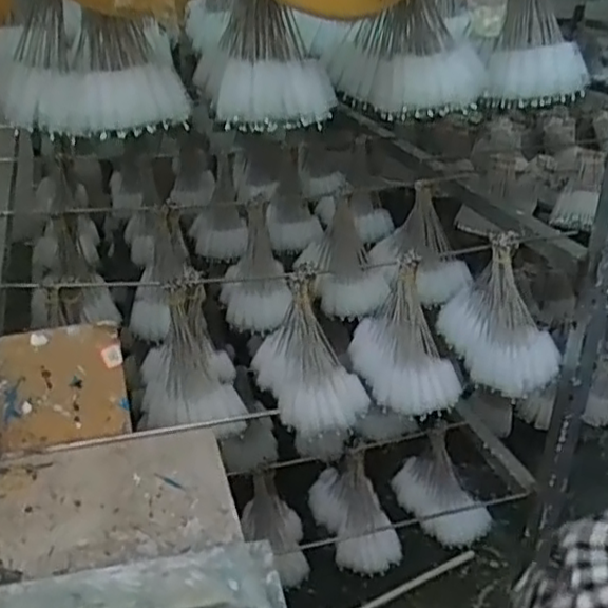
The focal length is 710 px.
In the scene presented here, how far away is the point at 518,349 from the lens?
3.041 ft

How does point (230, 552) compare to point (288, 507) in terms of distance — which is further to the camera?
point (288, 507)

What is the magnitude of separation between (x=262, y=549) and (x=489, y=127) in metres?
1.066

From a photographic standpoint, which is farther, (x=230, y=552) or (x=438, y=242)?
(x=438, y=242)

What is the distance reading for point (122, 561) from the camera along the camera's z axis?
532mm

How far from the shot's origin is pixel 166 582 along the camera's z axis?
0.519 metres

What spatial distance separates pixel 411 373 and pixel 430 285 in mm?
264

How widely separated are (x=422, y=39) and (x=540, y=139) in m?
0.835

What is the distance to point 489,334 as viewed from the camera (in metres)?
0.953

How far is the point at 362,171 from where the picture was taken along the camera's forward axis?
4.686 ft

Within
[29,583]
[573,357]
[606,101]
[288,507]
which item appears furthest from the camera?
[606,101]

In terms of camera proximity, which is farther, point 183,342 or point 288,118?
point 183,342

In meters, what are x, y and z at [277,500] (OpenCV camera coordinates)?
(-0.046, 0.328, 1.207)

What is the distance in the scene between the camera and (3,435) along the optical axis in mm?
619

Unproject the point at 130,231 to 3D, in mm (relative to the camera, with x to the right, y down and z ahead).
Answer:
(-304, -126, 1227)

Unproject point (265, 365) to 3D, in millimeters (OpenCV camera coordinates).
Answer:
(-53, 83, 971)

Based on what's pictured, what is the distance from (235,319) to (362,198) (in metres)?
0.346

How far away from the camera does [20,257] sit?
1.193 m

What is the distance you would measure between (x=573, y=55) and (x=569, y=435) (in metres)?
0.520

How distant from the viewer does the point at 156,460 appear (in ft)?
2.072

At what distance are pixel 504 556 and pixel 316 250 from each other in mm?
706

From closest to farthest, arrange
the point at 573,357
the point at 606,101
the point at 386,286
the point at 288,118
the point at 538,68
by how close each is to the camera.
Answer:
the point at 288,118 → the point at 538,68 → the point at 573,357 → the point at 386,286 → the point at 606,101

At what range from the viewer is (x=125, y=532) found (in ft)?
1.844
